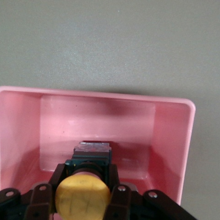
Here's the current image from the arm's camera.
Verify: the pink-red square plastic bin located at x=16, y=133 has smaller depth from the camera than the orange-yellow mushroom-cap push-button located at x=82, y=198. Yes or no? No.
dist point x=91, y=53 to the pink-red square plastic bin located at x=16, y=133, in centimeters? A straight line from point x=91, y=53 to the pink-red square plastic bin located at x=16, y=133 would be 10.9 centimeters long.
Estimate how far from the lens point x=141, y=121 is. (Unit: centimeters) From the lens, point x=141, y=121 is about 20.1 centimeters away.
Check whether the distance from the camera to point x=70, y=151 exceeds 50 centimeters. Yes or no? No.
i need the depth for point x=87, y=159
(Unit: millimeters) From the viewpoint of this photo, point x=87, y=159 is 150 millimeters away.
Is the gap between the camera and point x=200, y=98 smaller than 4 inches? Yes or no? No.
